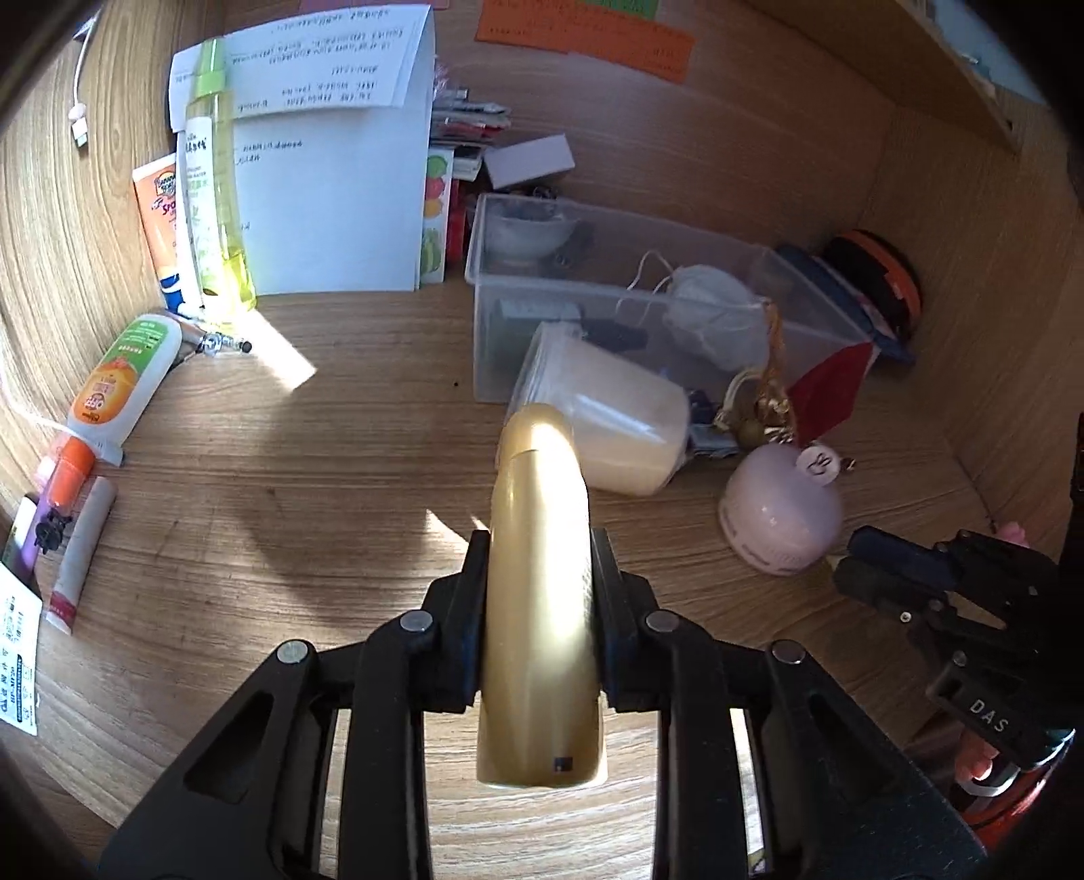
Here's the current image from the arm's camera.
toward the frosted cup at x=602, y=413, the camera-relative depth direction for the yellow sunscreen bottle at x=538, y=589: farther
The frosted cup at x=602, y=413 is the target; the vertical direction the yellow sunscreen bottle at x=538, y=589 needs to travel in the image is up.
